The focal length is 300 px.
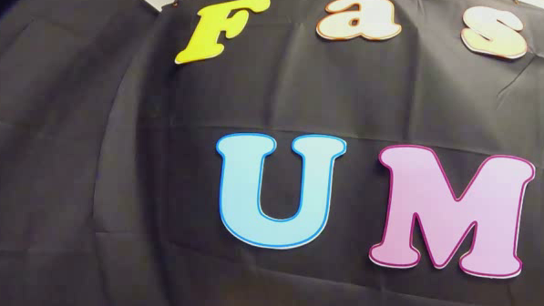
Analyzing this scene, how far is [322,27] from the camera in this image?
2.665ft

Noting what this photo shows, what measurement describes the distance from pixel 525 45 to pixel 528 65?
90 mm

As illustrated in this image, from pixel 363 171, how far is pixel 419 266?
28.4cm

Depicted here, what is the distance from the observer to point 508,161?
1.615 feet

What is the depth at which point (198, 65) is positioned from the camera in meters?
0.941

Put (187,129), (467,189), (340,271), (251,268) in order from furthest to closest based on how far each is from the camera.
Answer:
(187,129) → (251,268) → (340,271) → (467,189)

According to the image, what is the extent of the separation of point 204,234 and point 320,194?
37.1 centimetres

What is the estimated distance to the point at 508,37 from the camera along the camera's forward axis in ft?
1.889

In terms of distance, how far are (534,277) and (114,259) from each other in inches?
49.23

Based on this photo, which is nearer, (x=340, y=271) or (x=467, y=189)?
(x=467, y=189)

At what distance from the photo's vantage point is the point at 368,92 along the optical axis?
691 mm

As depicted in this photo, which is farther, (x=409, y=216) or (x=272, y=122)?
(x=272, y=122)

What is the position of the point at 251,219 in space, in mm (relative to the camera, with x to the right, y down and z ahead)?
(-55, 193, 739)

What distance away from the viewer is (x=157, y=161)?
0.932 m

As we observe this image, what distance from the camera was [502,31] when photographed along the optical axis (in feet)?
1.931

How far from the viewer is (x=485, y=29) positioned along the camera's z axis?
0.611 m

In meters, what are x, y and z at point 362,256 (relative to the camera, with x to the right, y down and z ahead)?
(0.204, 0.269, 0.605)

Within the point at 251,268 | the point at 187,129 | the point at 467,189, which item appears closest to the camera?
the point at 467,189

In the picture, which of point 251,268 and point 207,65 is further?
point 207,65

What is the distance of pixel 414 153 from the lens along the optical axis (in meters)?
0.597

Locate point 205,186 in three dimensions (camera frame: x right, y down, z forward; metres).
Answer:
(-0.194, 0.099, 0.828)

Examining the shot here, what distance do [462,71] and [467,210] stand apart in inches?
15.69

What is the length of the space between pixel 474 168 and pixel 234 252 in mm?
657
